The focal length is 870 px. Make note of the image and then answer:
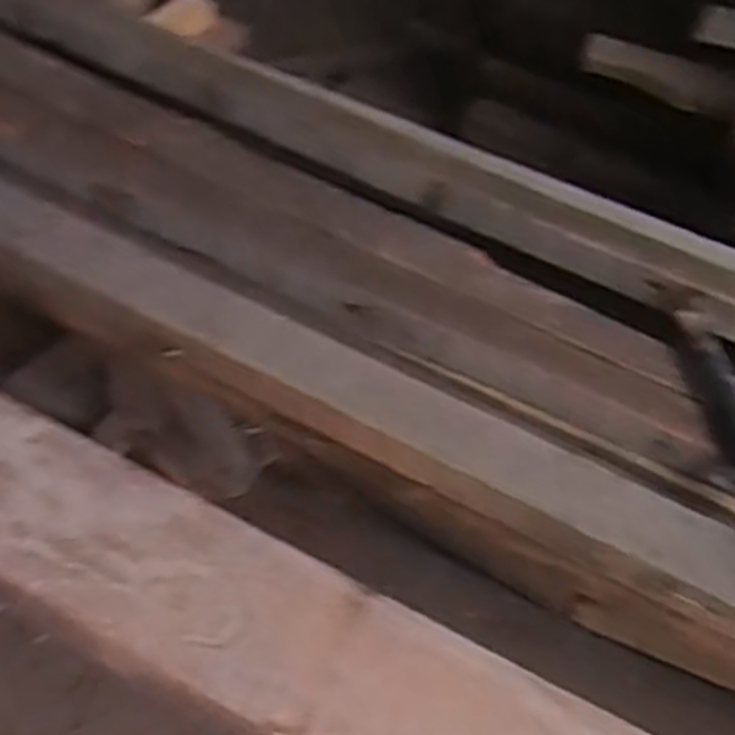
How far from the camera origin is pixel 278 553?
57.7 centimetres

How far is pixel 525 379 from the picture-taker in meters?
0.70

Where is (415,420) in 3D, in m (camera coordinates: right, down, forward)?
(0.035, 0.039, 0.628)

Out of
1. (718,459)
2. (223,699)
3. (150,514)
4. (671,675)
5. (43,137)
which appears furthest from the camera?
(671,675)

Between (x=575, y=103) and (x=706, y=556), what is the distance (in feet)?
4.08

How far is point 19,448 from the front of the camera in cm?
59.0

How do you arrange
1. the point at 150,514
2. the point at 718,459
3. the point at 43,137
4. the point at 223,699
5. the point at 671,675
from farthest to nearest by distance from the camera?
the point at 671,675 → the point at 43,137 → the point at 718,459 → the point at 150,514 → the point at 223,699

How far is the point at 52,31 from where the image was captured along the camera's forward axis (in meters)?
0.87

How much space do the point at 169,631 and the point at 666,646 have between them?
3.651 feet

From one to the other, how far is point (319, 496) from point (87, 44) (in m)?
0.84

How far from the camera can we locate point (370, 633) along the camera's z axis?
53.2 cm

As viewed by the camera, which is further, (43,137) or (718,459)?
(43,137)

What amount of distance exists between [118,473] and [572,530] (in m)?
0.31

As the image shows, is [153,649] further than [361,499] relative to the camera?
No

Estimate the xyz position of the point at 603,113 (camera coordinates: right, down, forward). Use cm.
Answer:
(43.7, -46.8, 164.3)

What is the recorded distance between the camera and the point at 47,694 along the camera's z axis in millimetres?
1207

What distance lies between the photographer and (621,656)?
4.750 ft

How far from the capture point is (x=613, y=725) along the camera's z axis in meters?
0.52

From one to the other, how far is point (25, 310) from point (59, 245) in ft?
2.18

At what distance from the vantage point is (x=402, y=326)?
0.70m

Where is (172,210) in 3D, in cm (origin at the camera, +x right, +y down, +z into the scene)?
(-16.9, -13.5, 76.1)

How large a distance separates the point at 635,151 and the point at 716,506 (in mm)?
1151

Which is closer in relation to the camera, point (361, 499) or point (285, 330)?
point (285, 330)
